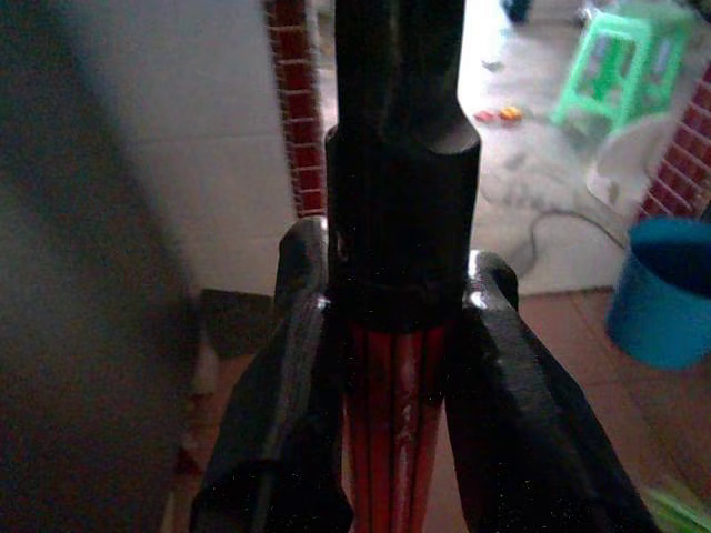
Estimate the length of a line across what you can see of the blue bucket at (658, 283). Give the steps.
Real size ≈ 32.7 cm
Endpoints: (658, 217), (658, 368)
Size in the image = 368 - 217 = 151 px
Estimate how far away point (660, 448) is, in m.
0.865
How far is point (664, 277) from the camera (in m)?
1.044
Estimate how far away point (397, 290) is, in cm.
7.0
